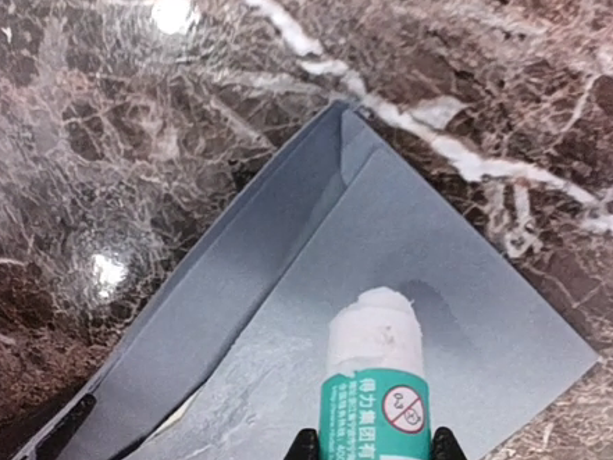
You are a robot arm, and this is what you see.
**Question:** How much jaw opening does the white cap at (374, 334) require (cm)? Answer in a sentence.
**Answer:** To grasp the white cap at (374, 334), the gripper must open about 2.0 cm.

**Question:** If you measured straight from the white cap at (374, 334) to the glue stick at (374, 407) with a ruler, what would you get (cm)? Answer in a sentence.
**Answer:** The 3D distance between the white cap at (374, 334) and the glue stick at (374, 407) comes to 1.7 cm.

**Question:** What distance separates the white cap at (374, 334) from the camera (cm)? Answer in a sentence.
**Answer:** From where the picture was taken, the white cap at (374, 334) is about 9.7 cm away.

